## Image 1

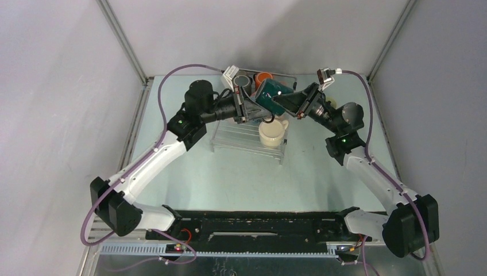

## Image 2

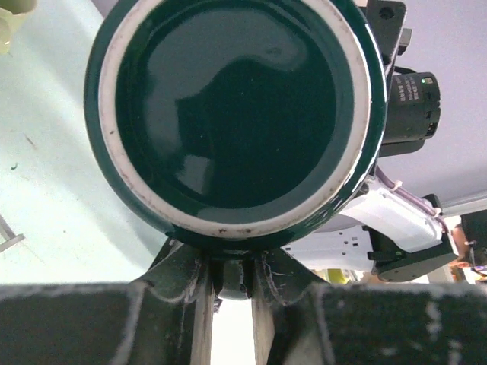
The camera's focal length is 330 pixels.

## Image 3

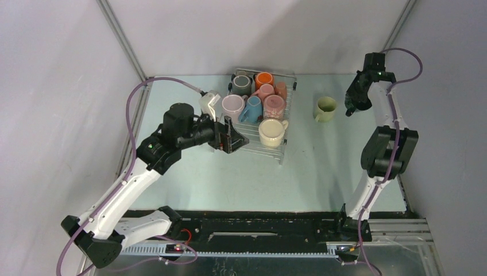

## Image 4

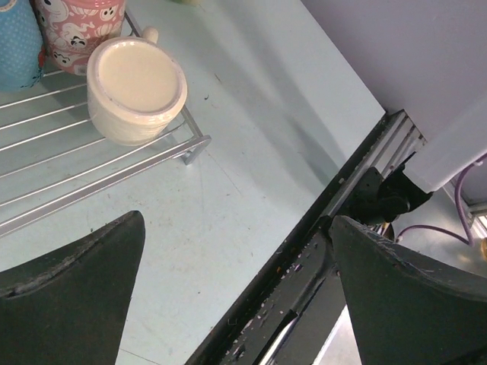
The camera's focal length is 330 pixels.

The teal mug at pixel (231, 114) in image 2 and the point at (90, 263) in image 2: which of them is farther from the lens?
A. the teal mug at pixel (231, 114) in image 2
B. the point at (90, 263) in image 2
B
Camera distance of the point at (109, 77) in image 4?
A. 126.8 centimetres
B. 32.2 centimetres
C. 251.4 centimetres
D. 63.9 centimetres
B
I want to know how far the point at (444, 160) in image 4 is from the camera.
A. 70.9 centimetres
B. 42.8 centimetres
B
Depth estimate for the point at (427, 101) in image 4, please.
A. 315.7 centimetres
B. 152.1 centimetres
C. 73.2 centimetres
C
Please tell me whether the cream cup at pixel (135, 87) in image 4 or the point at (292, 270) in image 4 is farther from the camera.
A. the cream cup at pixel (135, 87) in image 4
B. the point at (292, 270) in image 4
B
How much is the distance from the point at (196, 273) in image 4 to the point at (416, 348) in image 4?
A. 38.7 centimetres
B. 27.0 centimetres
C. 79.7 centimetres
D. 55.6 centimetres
A
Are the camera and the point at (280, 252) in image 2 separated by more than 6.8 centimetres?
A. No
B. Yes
B
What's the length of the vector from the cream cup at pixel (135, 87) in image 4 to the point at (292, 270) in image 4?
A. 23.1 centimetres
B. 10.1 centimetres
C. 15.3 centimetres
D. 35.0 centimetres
D
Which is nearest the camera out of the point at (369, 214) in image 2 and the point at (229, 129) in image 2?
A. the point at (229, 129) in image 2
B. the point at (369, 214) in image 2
A
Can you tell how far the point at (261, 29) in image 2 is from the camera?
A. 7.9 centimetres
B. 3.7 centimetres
A
